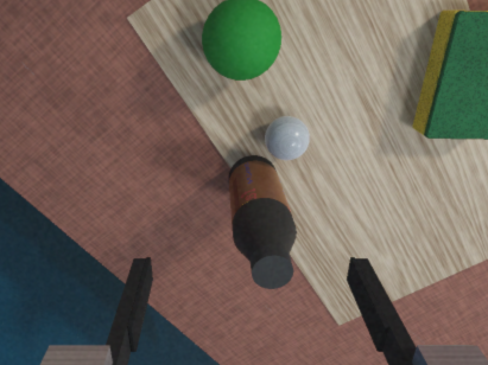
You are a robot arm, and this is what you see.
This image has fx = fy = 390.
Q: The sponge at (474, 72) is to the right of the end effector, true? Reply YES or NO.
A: YES
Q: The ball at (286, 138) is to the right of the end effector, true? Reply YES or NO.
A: YES
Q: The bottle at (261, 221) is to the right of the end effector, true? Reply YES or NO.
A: YES
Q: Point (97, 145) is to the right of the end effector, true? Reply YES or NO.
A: NO
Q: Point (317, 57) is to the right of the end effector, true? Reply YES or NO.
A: YES
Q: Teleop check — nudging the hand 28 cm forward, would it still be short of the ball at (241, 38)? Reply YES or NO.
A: NO
